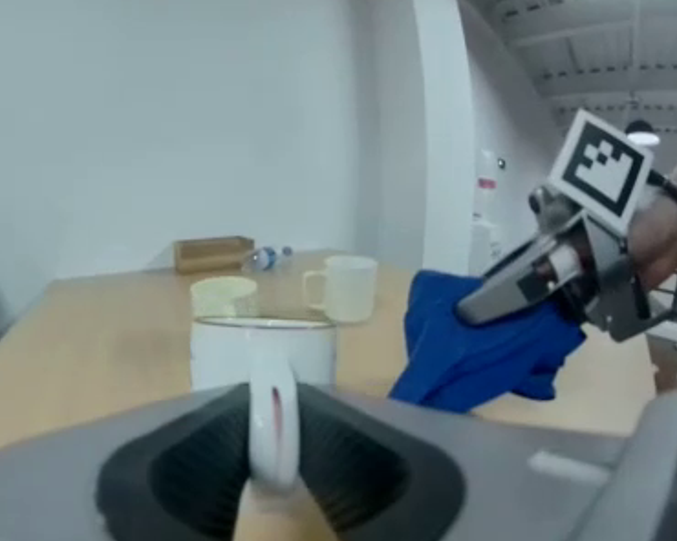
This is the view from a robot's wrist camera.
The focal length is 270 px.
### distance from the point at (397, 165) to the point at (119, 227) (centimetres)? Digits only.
109.0

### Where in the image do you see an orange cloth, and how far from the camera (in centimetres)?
Not in frame.

